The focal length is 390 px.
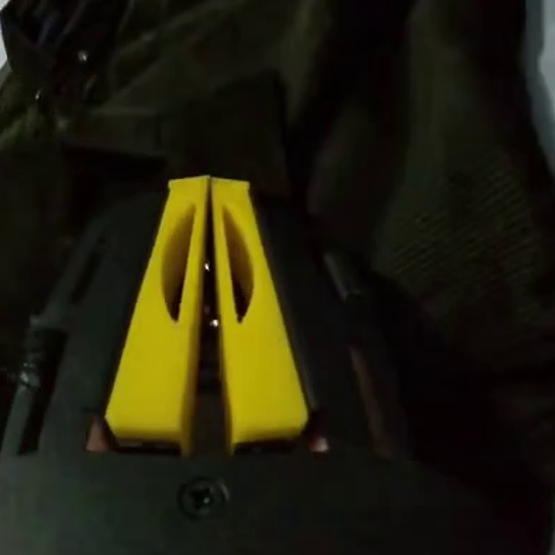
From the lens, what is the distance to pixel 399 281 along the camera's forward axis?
0.151 metres

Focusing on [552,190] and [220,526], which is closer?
[220,526]

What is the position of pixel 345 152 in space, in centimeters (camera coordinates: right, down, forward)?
(3.1, -5.3, 16.4)

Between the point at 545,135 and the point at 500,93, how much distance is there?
3.7cm

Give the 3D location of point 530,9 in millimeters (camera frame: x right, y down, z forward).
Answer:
(126, -116, 137)

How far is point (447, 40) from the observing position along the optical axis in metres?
0.136

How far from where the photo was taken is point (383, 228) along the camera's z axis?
6.08 inches

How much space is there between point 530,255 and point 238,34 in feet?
0.567

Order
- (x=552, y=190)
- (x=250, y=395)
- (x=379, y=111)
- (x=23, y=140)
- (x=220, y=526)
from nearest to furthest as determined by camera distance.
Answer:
1. (x=220, y=526)
2. (x=250, y=395)
3. (x=552, y=190)
4. (x=379, y=111)
5. (x=23, y=140)

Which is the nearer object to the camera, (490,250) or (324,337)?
(324,337)

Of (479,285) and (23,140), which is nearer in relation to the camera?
(479,285)

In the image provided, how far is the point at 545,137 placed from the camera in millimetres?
144

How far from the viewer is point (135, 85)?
21.4 cm

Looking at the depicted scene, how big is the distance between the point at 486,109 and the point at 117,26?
247 mm

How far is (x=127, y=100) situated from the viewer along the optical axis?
21.8cm

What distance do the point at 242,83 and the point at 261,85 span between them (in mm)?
12

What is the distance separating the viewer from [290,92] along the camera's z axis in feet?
0.553

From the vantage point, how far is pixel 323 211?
170 millimetres

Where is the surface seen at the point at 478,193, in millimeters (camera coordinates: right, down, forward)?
(74, -27, 132)

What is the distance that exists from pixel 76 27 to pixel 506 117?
297 mm

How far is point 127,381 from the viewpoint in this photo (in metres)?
0.067

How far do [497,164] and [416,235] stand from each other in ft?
0.133

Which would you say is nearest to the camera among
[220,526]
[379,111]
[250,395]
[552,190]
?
[220,526]
